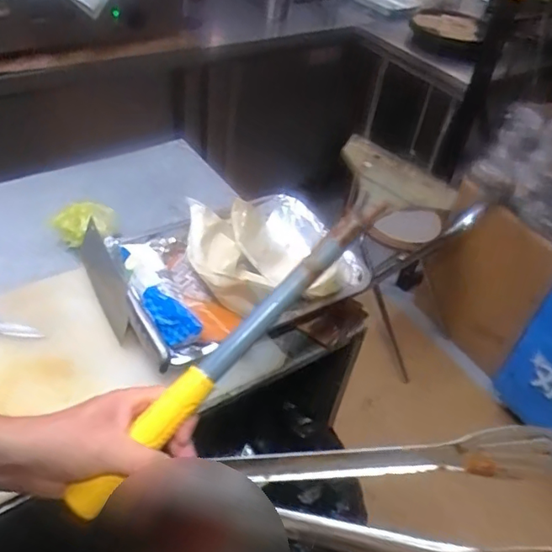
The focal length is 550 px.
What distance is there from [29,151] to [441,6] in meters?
1.28

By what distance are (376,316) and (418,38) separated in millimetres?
826

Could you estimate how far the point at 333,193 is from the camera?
149.9 centimetres

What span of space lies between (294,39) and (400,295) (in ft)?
3.07

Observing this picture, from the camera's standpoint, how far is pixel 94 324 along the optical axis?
2.536 ft

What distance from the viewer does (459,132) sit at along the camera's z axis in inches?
62.12

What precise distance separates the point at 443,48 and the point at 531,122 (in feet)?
1.10

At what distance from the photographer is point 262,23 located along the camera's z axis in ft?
5.41

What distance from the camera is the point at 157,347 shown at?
2.152 ft

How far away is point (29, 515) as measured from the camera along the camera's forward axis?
3.020 feet

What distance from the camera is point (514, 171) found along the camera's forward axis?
4.812ft

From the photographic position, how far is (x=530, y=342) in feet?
4.76

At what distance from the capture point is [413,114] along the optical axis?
1654 millimetres

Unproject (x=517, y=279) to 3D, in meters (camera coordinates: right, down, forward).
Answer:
(0.695, 0.011, 1.588)

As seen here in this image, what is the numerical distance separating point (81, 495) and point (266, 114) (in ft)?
4.39

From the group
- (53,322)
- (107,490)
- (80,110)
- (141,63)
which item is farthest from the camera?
(141,63)

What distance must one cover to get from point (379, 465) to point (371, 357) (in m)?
1.30

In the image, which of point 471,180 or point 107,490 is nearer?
point 107,490

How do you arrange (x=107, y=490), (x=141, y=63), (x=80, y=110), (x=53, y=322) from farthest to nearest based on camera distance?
(x=141, y=63), (x=80, y=110), (x=53, y=322), (x=107, y=490)

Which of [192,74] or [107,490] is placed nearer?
[107,490]

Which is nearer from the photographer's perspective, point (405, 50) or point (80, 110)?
point (80, 110)

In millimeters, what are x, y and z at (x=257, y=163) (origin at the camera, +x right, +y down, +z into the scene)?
(-52, -308, 1512)

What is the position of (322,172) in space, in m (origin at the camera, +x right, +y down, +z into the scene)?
(0.129, -0.284, 1.519)
